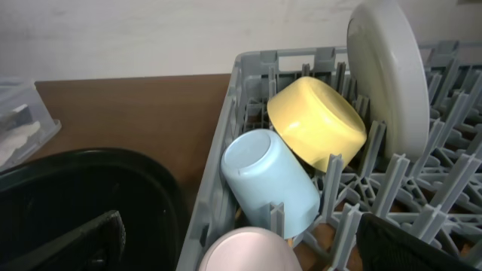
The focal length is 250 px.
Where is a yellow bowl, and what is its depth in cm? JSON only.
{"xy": [317, 121], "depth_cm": 23.8}
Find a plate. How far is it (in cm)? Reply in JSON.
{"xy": [384, 53], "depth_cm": 20.0}
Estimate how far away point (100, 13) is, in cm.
57.5
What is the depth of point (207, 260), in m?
0.142
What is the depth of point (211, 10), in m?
0.540
